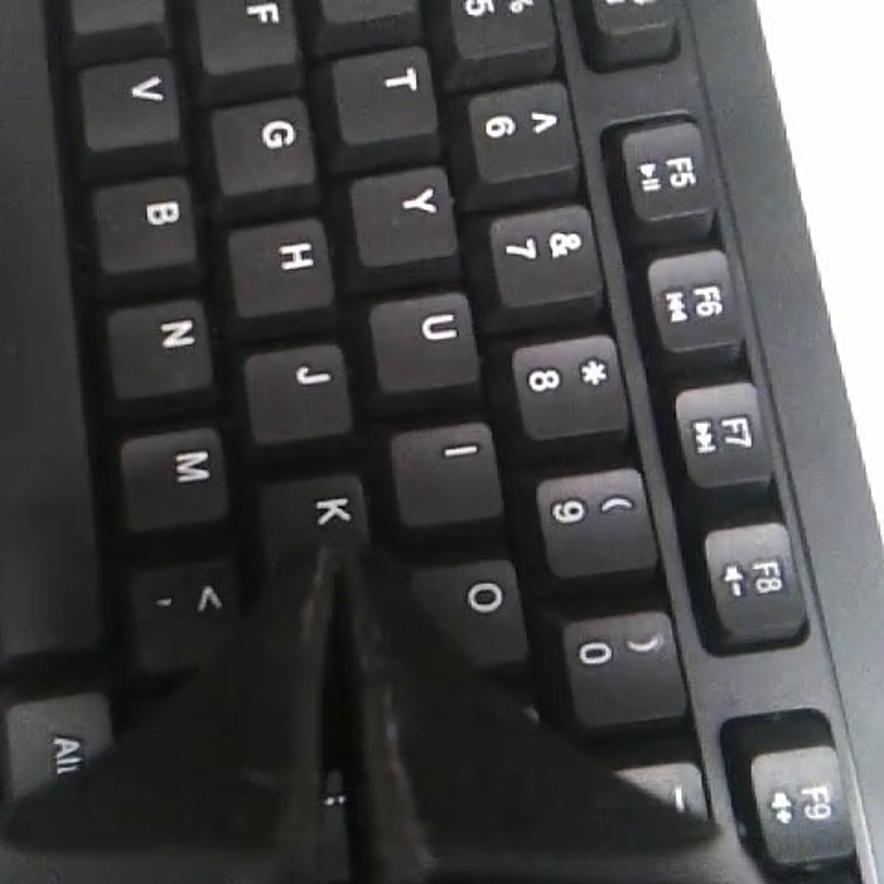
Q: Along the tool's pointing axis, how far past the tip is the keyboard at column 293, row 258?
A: 3.4 cm from the fingertips.
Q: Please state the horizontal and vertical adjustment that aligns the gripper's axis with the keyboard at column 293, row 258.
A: It's 0.6 cm to the left and 4.7 cm up.
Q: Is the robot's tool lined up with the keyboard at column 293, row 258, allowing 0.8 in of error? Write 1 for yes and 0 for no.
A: 0
